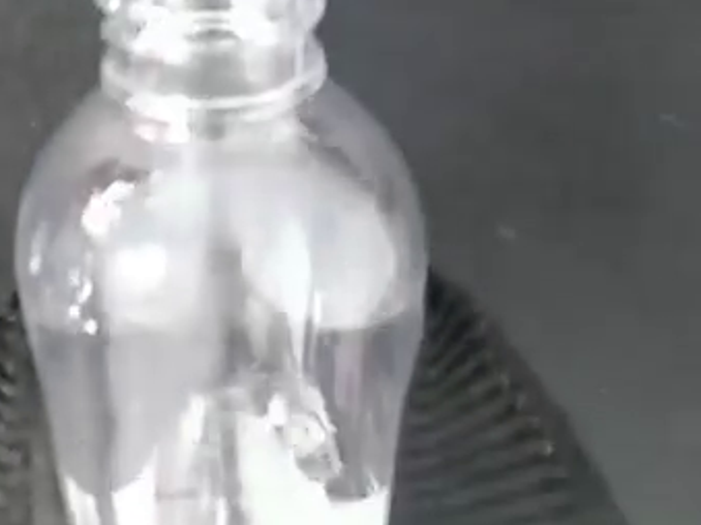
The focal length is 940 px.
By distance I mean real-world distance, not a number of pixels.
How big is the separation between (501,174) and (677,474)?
0.309ft

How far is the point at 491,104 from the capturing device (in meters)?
0.183

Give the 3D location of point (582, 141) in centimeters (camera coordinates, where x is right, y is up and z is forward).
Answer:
(4.5, 2.4, 18.8)

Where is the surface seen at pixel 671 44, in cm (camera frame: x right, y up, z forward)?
(5.9, 4.1, 17.8)

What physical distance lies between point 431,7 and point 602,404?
0.344ft

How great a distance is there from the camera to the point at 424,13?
0.172 m

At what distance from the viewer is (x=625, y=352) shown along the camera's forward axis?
21.8cm

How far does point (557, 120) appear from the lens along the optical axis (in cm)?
18.6

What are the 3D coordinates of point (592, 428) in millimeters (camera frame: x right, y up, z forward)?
(56, -38, 230)

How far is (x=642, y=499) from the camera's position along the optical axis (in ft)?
0.796

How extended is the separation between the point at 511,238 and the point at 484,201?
11mm

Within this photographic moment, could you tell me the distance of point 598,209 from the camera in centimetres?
19.7

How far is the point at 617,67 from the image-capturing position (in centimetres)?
18.0

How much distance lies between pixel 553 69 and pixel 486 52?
0.013 metres

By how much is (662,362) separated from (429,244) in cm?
6.1

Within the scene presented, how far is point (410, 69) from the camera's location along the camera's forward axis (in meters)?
0.178

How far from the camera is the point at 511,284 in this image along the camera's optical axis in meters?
0.207
